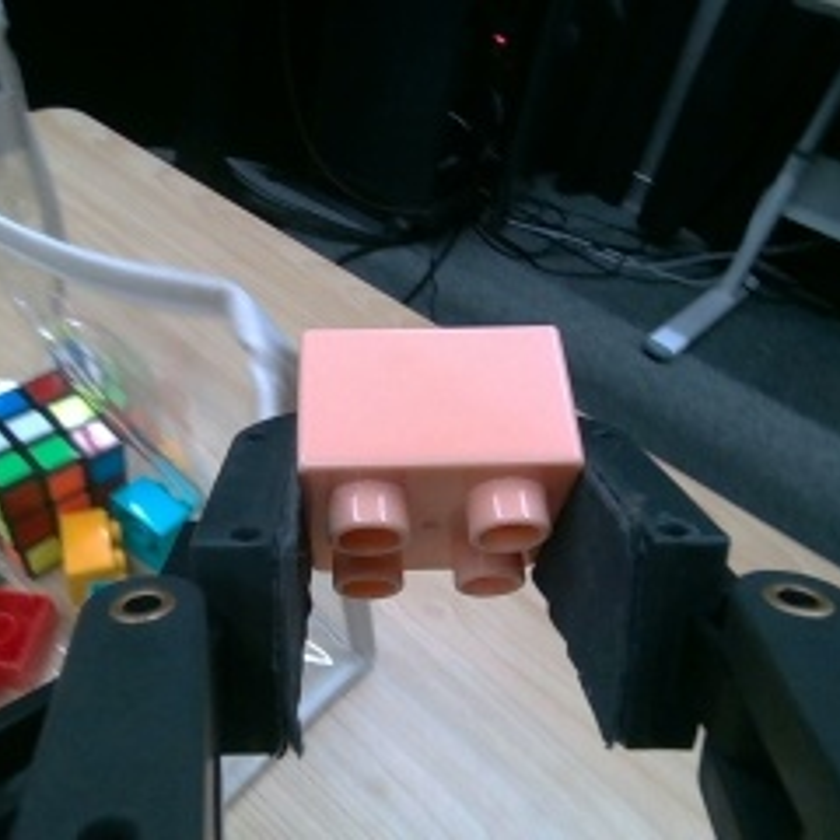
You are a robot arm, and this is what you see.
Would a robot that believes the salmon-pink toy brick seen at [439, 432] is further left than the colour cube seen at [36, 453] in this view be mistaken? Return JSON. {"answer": "yes"}
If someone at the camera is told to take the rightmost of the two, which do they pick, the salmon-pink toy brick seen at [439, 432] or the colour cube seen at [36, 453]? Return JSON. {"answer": "the salmon-pink toy brick"}
